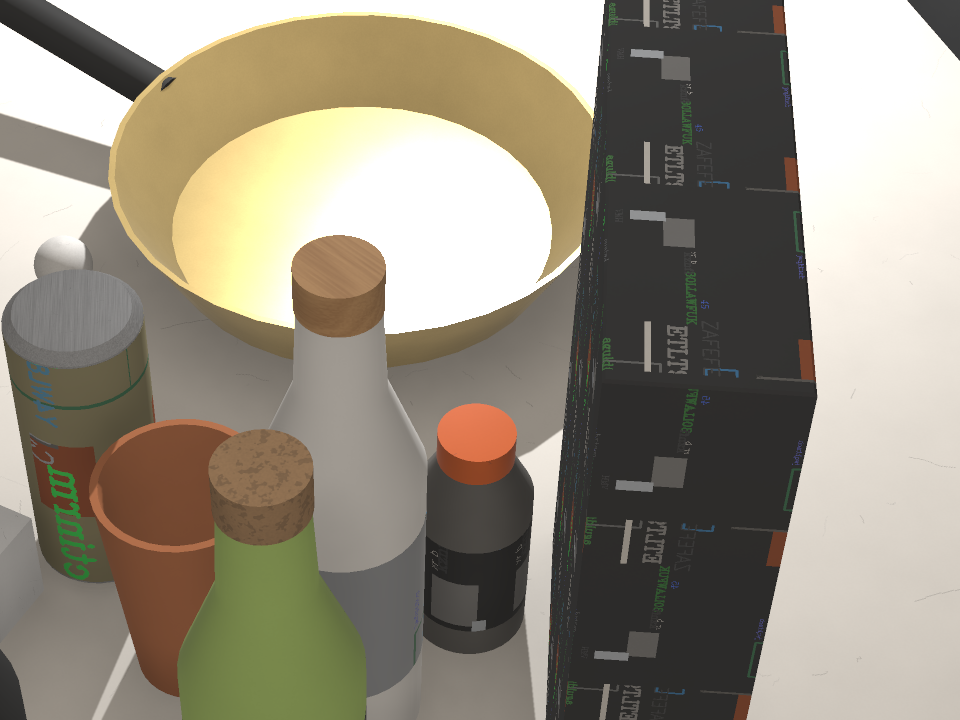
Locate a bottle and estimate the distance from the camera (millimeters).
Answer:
[476,532], 780 millimeters

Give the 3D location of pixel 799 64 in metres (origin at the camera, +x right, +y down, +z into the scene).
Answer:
(0.174, -0.161, 1.123)

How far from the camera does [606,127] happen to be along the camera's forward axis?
1.969 feet

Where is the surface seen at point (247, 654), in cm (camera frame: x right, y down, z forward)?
(-7.0, 8.9, 62.2)

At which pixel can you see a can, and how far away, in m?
(74,401), 0.770 m

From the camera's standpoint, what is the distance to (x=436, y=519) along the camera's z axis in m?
0.78

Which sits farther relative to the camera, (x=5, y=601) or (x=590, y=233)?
(x=5, y=601)

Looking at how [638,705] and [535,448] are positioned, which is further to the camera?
[535,448]

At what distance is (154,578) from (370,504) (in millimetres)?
102

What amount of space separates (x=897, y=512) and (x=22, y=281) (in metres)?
0.42

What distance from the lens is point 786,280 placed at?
554mm

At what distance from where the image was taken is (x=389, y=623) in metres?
0.74

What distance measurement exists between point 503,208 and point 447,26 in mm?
108

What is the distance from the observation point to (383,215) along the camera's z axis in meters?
1.01

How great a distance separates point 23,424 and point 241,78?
0.31 metres

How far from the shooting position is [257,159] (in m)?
1.04

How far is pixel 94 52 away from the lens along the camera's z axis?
3.366ft

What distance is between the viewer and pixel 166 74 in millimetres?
1022

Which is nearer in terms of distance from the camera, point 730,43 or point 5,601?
point 730,43
